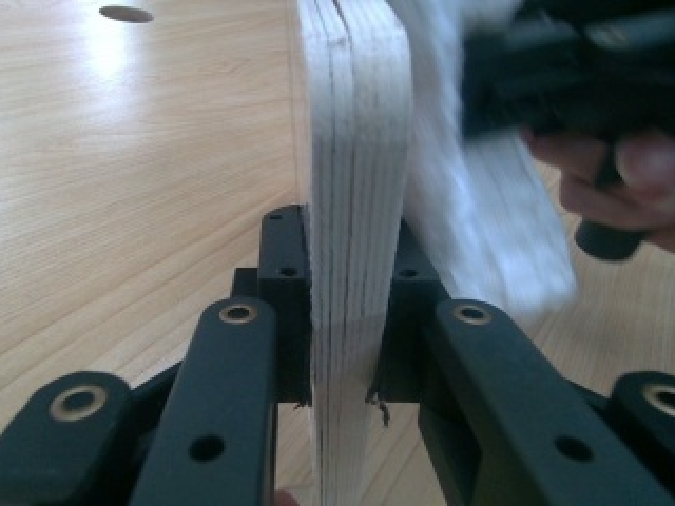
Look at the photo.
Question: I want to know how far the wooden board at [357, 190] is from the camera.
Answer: around 6.4 centimetres

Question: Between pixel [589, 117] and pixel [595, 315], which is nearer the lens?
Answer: pixel [589, 117]

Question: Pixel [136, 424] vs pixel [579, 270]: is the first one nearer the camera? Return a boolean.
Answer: true

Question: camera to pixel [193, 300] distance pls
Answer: around 17.7 centimetres

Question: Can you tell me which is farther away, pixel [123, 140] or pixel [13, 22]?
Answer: pixel [13, 22]

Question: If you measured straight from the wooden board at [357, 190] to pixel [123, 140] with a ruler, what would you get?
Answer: around 23.1 centimetres

